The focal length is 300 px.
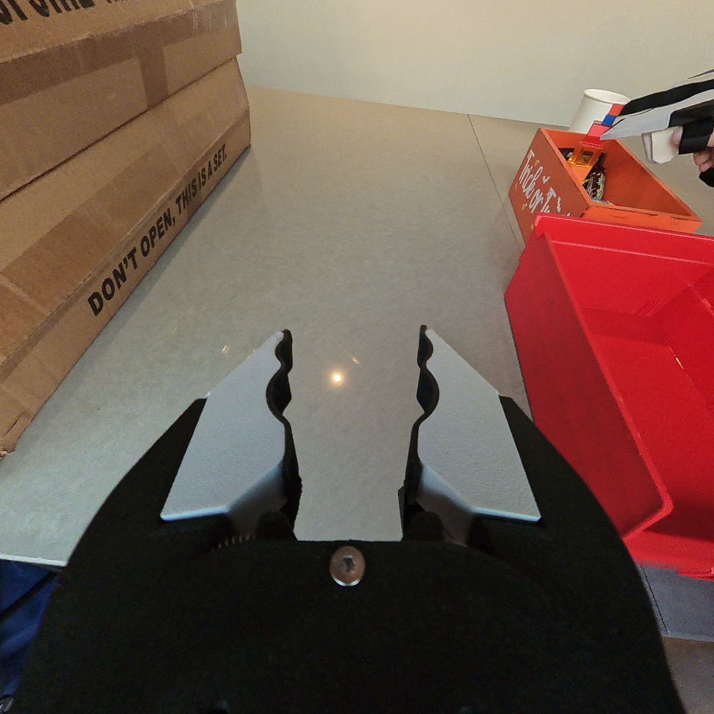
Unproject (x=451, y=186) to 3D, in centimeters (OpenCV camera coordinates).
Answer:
(17.6, -31.8, 55.8)

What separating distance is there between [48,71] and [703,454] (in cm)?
61.5

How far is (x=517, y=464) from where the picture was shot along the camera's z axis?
0.071 meters

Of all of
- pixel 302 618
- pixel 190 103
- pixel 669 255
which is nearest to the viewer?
pixel 302 618

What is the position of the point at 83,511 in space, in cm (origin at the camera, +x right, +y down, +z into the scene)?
(-19.4, 10.9, 21.3)

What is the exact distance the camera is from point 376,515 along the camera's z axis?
0.226 meters

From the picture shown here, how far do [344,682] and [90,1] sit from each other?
1.432 feet

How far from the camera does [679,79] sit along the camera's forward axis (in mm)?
1708

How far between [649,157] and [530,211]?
0.132m

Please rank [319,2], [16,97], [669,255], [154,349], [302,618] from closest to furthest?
[302,618] → [16,97] → [154,349] → [669,255] → [319,2]

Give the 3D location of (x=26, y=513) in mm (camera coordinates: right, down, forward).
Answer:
(-231, 109, 209)

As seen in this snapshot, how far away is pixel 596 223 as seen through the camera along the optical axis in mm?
307

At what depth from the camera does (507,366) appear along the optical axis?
1.045ft

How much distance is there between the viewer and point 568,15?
5.122ft

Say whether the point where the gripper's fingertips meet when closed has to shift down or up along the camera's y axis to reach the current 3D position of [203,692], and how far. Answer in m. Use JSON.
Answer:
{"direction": "down", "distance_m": 0.057}

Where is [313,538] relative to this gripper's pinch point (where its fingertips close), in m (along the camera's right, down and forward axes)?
(-0.031, 0.144, 0.062)

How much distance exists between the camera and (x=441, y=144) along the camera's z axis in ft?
2.225

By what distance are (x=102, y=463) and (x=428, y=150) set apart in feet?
2.496

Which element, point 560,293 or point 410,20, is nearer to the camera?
point 560,293

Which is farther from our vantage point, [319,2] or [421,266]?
[319,2]

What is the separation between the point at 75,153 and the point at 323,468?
0.330 metres

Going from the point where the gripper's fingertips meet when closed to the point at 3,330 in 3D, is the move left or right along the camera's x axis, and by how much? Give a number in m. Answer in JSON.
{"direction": "left", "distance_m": 0.245}

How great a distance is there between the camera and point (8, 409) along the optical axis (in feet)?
0.724

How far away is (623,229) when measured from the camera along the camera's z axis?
0.308m

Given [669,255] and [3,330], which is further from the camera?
[669,255]

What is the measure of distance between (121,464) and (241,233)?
0.319m

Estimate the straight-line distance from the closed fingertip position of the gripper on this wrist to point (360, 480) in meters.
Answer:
0.143
